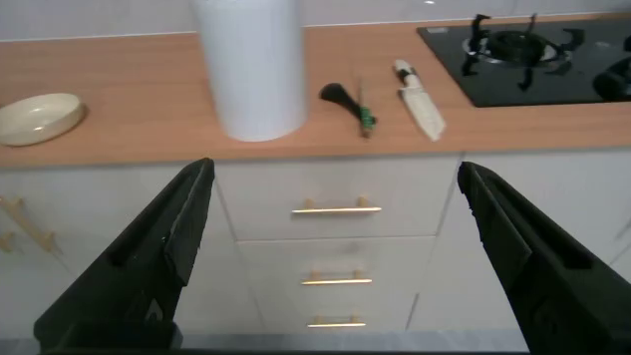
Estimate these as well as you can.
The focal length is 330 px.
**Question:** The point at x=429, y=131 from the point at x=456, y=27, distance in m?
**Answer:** 0.486 metres

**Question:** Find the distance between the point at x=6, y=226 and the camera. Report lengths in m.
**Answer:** 0.614 metres

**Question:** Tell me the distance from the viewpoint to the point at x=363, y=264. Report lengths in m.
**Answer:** 0.684 metres

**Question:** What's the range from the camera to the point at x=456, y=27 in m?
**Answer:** 0.797 metres

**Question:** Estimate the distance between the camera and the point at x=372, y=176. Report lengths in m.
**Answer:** 0.510 metres

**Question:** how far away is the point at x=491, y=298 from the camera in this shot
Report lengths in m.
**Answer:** 0.798 metres

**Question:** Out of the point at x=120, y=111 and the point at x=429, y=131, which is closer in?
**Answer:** the point at x=429, y=131

